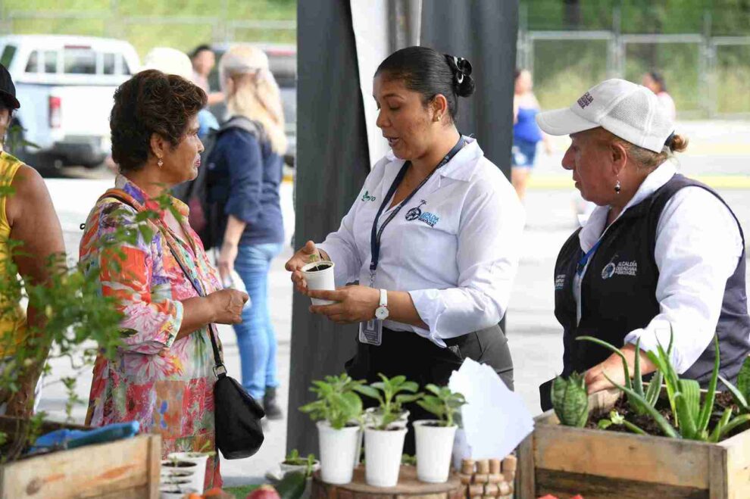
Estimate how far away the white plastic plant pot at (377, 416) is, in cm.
479.1
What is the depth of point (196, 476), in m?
4.913
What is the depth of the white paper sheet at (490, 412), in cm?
482.0
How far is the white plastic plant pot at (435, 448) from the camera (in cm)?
476.0
